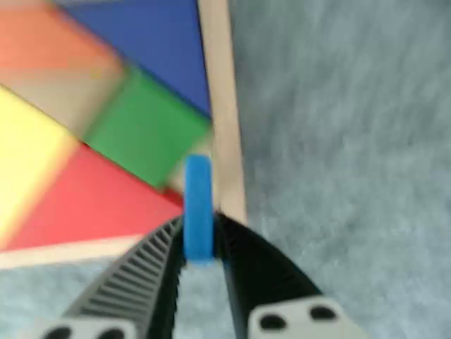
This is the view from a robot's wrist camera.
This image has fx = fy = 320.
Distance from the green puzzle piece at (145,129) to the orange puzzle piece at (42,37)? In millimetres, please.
44
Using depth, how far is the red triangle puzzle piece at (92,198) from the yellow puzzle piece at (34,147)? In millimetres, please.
29
